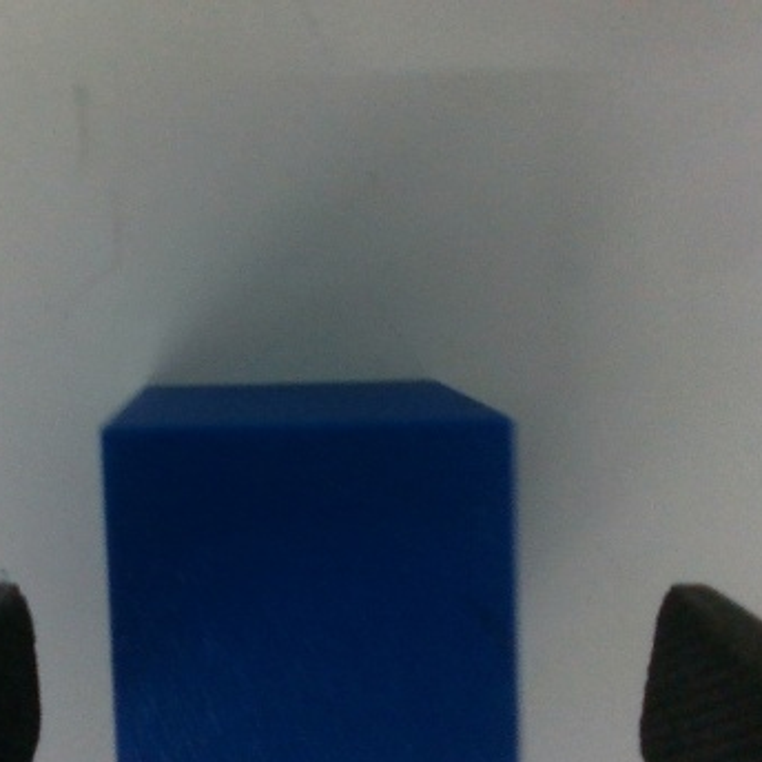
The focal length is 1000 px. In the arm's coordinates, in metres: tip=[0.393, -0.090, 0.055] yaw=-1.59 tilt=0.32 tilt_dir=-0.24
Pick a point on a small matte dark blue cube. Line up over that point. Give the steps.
Small matte dark blue cube: at (311, 588)
Going straight down, the gripper lands at: (335, 674)
Offset right in the picture ~ -0.003 m
Offset up in the picture ~ 0.011 m
Picture right, in the arm's axes = (cos(yaw), sin(yaw)) = (cos(-1.59), sin(-1.59)) = (-0.019, -1.000)
Picture up, in the arm's axes = (-sin(yaw), cos(yaw)) = (1.000, -0.019)
Move = offset right * picture right + offset up * picture up = -0.003 * (-0.019, -1.000) + 0.011 * (1.000, -0.019) = (0.011, 0.003) m
New position = tip + move = (0.393, -0.090) + (0.011, 0.003) = (0.404, -0.087) m
Length of the move = sqrt(0.011**2 + 0.003**2) = 0.011 m
Lined up to begin with (within 0.02 m)? 0.011 < 0.02, so yes
